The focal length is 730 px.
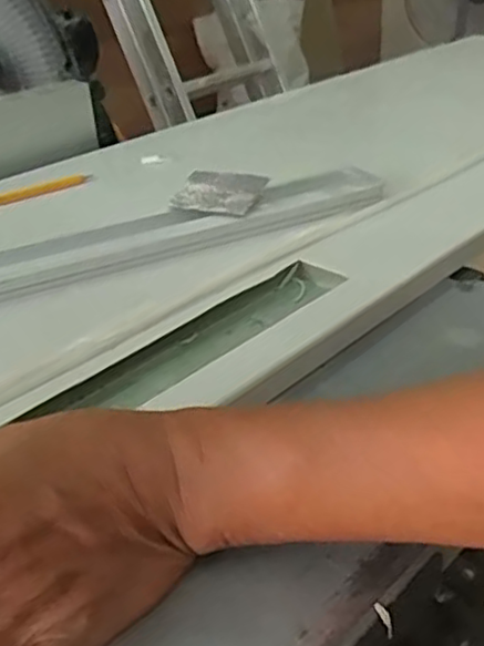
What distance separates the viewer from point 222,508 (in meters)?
0.284

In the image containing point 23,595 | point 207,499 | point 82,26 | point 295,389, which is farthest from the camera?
point 82,26

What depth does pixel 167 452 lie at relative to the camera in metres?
0.286

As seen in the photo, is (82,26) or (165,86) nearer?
(82,26)

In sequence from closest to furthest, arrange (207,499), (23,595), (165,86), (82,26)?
1. (23,595)
2. (207,499)
3. (82,26)
4. (165,86)

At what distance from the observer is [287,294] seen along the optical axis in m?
0.490

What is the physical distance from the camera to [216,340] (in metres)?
0.443

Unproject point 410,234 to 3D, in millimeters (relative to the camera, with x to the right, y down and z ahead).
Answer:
(124, -65, 529)

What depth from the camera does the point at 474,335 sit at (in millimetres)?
446

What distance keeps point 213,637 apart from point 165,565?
0.107 feet

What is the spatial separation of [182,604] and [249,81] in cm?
164.6

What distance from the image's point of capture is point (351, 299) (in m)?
0.454

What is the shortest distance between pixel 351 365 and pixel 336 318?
0.029m

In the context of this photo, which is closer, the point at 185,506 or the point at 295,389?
the point at 185,506

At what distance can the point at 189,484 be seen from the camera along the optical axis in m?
0.285

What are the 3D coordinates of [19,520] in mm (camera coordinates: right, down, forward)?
(-79, 70, 260)

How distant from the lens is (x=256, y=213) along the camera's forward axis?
0.530 m

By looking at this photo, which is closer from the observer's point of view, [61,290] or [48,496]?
[48,496]

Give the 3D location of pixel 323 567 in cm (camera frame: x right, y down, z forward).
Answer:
(3.4, 10.2, 30.1)

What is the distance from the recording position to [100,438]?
0.944 feet

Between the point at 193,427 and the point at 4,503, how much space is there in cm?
7.6

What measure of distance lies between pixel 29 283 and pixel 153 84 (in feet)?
4.855

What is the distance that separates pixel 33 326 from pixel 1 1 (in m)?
0.943
